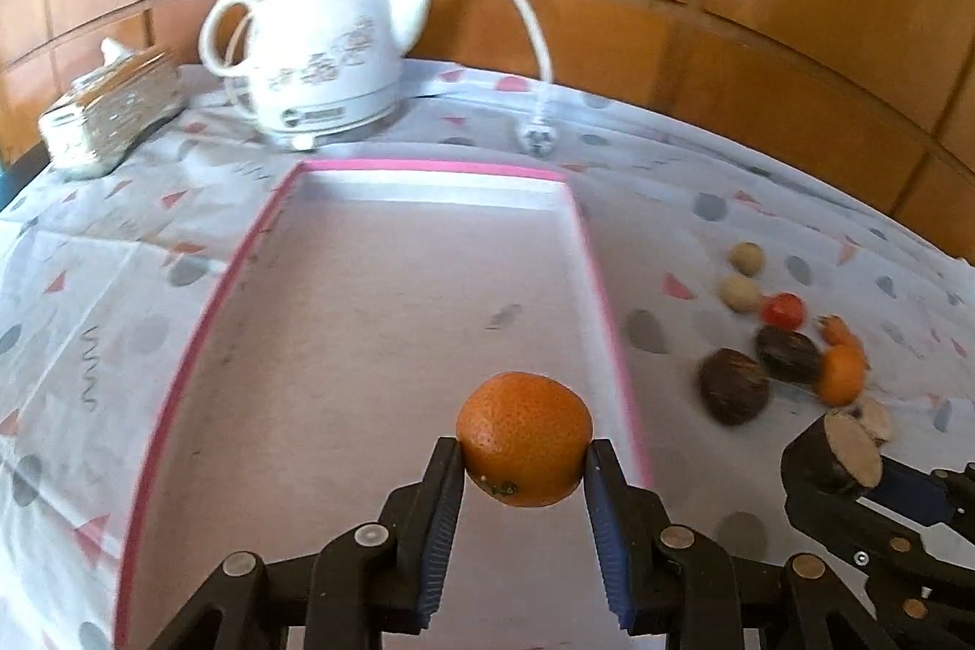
Operator: Does a 0.07 m opening suffice to grasp the orange at [523, 427] across its width?
Robot: yes
Operator: Which of the orange at [523, 427] and the white ceramic kettle is at the front, depth-wise?
Robot: the orange
Operator: What's the distance between the orange at [523, 427] and the white ceramic kettle at [329, 37]?
Robot: 0.341 m
